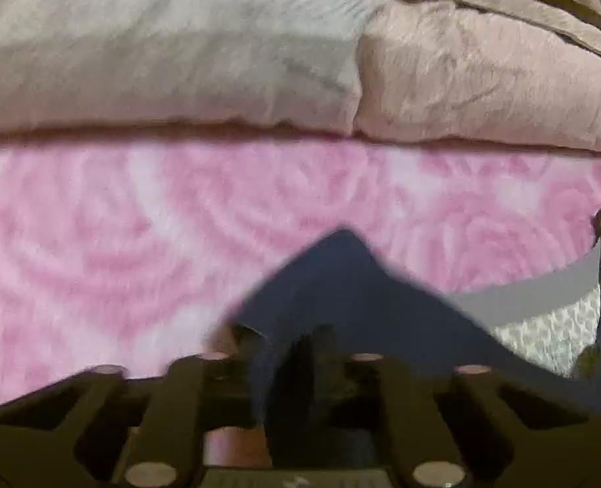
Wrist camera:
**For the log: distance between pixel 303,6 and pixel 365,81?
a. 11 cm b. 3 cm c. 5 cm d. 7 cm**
c

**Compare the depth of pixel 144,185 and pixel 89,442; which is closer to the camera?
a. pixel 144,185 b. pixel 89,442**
b

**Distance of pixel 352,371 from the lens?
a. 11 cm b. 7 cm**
a

